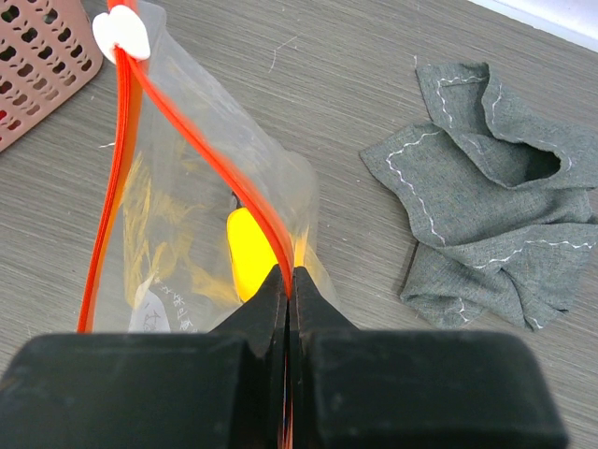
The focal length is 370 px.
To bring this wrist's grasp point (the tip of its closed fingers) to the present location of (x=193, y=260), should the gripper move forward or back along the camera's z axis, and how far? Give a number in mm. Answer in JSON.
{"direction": "forward", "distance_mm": 227}

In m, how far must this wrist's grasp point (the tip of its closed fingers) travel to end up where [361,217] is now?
0.243

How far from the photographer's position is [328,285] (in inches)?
14.23

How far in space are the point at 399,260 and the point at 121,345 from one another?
363 mm

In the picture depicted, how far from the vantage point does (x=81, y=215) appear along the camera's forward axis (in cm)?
35.7

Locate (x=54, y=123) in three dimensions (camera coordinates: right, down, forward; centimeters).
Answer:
(-24.5, -10.7, 37.2)

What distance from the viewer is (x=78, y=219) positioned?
35.6cm

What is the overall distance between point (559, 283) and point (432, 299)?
0.436 ft

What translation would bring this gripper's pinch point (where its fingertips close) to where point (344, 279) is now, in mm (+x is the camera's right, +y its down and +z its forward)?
(52, 32, 217)

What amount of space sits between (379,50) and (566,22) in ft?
0.778

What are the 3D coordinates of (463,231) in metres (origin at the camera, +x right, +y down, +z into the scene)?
(0.165, 0.003, 0.354)

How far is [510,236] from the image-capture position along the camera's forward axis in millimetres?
325

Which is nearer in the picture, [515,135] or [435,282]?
[435,282]

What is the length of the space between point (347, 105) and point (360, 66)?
0.051 meters

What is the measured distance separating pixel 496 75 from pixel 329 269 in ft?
0.922

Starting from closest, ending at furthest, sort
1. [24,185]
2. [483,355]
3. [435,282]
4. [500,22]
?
[483,355] < [435,282] < [24,185] < [500,22]

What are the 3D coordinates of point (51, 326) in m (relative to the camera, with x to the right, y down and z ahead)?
(-0.224, 0.091, 0.337)

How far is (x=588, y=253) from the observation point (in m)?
0.357

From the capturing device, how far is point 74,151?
0.368 meters

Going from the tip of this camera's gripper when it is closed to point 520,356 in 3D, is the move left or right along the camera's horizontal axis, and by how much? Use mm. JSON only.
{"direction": "right", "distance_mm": 23}

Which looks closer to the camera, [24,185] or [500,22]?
[24,185]

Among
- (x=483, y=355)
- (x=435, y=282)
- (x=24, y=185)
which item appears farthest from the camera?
(x=24, y=185)

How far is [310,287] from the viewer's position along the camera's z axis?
11.5cm

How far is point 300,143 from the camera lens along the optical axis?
389 mm

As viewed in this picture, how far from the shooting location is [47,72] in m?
0.322

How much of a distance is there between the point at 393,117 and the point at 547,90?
192mm

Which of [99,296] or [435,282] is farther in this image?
[99,296]
